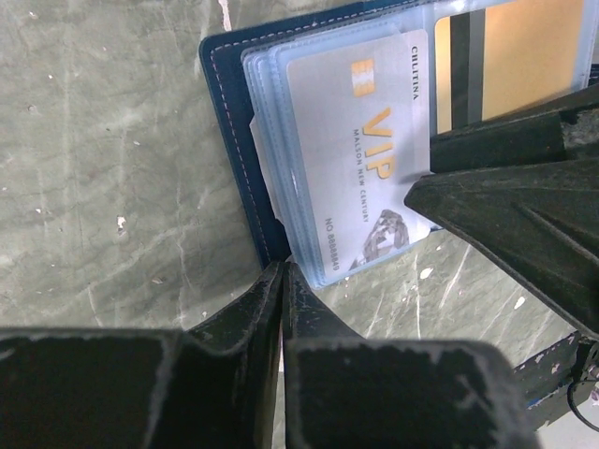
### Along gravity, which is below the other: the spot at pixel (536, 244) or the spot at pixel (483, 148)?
spot at pixel (483, 148)

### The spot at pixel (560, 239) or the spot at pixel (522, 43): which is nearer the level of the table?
spot at pixel (522, 43)

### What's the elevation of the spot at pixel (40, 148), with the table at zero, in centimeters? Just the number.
0.0

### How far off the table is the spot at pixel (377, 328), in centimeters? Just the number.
0.0

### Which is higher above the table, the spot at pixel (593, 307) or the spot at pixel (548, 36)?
spot at pixel (593, 307)

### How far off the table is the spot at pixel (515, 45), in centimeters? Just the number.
1.7

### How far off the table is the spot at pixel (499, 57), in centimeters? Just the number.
1.6

